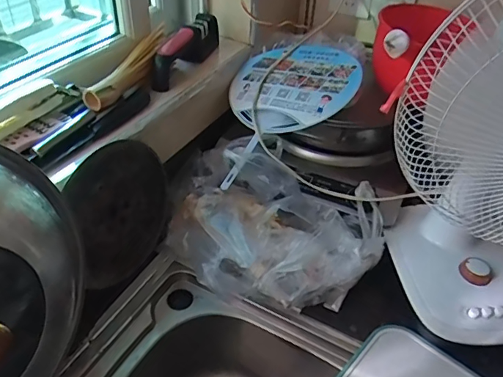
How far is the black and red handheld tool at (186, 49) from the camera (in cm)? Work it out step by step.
Edge pixels: (151, 78), (217, 24)
Real span parallel to the image plane ≈ 14.5 cm
Span in the image = √((217 - 151)² + (78 - 24)²) = 85 px
Focal length ≈ 460 px
Depth = focal length · real span / span in the image = 460 · 14.5 / 85 = 78.5 cm
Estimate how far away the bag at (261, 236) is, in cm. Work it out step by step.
Edge pixels: (182, 171), (375, 265)
Real span parallel to the image plane ≈ 31.6 cm
Span in the image = √((375 - 182)² + (265 - 171)²) = 215 px
Depth = focal length · real span / span in the image = 460 · 31.6 / 215 = 67.6 cm
